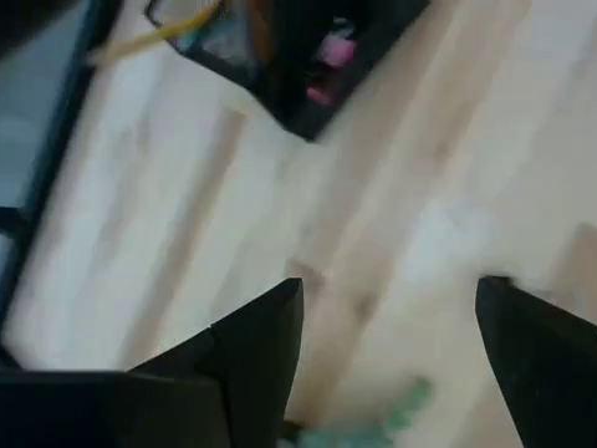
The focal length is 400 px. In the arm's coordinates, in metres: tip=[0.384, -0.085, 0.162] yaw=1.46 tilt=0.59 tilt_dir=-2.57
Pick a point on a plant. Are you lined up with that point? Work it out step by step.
Plant: pixel (388, 418)
Where the gripper would land: (471, 279)
Gap right in the picture ≈ -0.060 m
Gap up in the picture ≈ -0.097 m
Picture right, in the arm's axes = (cos(yaw), sin(yaw)) = (cos(1.46), sin(1.46)) = (0.111, 0.994)
Picture up, in the arm's axes = (-sin(yaw), cos(yaw)) = (-0.994, 0.111)
Move = gap right * picture right + gap up * picture up = -0.060 * (0.111, 0.994) + (-0.097) * (-0.994, 0.111) = (0.090, -0.070) m
Target = tip + move = (0.384, -0.085) + (0.090, -0.070) = (0.474, -0.155) m
Length of the move = sqrt(0.090^2 + (-0.070)^2) = 0.114 m
Lined up (within 0.02 m)? 0.114 >= 0.02, so no
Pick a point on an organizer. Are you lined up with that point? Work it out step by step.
Organizer: pixel (316, 62)
Where the gripper would land: (471, 279)
Gap right in the picture ≈ -0.108 m
Gap up in the picture ≈ 0.163 m
Picture right, in the arm's axes = (cos(yaw), sin(yaw)) = (cos(1.46), sin(1.46)) = (0.111, 0.994)
Picture up, in the arm's axes = (-sin(yaw), cos(yaw)) = (-0.994, 0.111)
Move = gap right * picture right + gap up * picture up = -0.108 * (0.111, 0.994) + 0.163 * (-0.994, 0.111) = (-0.174, -0.089) m
Target = tip + move = (0.384, -0.085) + (-0.174, -0.089) = (0.210, -0.174) m
Length of the move = sqrt((-0.174)^2 + (-0.089)^2) = 0.195 m
Lined up (within 0.02 m)? 0.195 >= 0.02, so no
